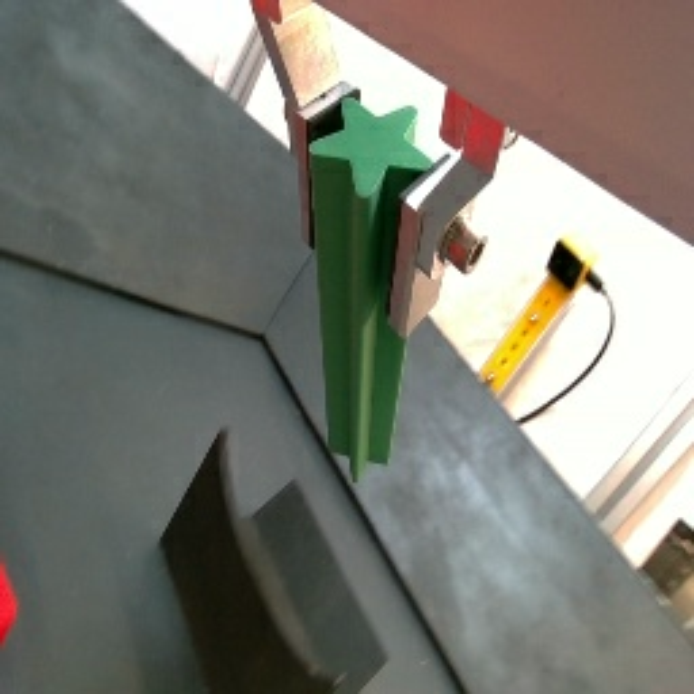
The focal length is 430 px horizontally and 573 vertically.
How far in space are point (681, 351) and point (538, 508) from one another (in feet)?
0.781

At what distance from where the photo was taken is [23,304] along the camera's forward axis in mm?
315

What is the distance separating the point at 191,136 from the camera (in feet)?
1.513

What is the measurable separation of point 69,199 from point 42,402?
0.158 m

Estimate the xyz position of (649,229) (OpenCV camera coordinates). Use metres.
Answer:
(0.395, -0.116, 0.534)

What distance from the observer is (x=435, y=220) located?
103 millimetres

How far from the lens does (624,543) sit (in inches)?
18.97

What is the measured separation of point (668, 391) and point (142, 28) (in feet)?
2.149

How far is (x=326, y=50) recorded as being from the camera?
0.125 m

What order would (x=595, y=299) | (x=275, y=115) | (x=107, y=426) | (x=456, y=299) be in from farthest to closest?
(x=275, y=115)
(x=456, y=299)
(x=595, y=299)
(x=107, y=426)

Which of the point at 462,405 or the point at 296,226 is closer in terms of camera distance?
the point at 462,405

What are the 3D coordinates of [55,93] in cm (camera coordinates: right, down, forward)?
(-23.9, -16.2, 35.4)

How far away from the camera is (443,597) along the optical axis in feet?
1.318

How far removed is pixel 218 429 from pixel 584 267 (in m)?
0.439

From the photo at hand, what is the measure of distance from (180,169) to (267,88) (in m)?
0.586

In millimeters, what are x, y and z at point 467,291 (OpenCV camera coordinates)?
(194, -66, 638)

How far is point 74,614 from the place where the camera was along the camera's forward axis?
0.684ft

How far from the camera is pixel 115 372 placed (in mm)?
336

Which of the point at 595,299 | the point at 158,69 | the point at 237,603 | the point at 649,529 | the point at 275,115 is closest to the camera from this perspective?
the point at 237,603

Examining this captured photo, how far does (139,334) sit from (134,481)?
140 millimetres

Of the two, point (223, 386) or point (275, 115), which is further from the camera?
point (275, 115)

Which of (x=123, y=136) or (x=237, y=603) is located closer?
(x=237, y=603)

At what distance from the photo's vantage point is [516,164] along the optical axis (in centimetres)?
61.6
